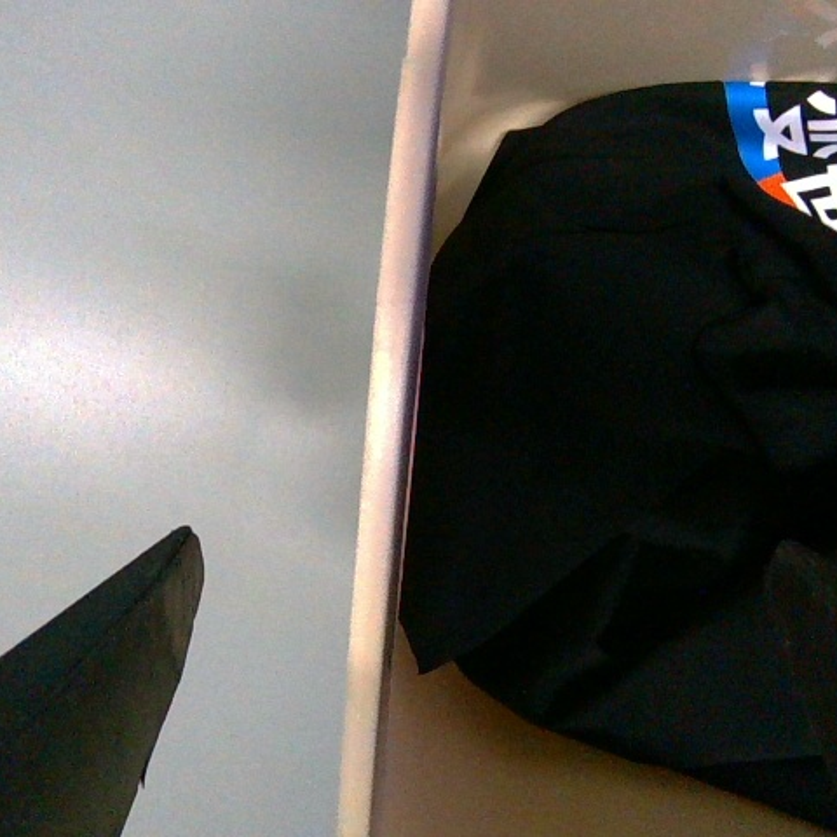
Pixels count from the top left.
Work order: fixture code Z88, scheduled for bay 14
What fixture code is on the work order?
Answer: The fixture code is Z88.
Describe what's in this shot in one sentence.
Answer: A crumpled black cloth with a colourful printed patch lies in a pale container beside a shiny grey surface, with dark gripper fingers at the edges of the view.
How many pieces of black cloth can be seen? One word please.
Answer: One
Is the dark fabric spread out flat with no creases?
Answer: No, the fabric is bunched up with visible folds.
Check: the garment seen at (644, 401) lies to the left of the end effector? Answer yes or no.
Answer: no
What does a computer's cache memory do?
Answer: It keeps frequently used data close to the processor so it can be accessed faster.
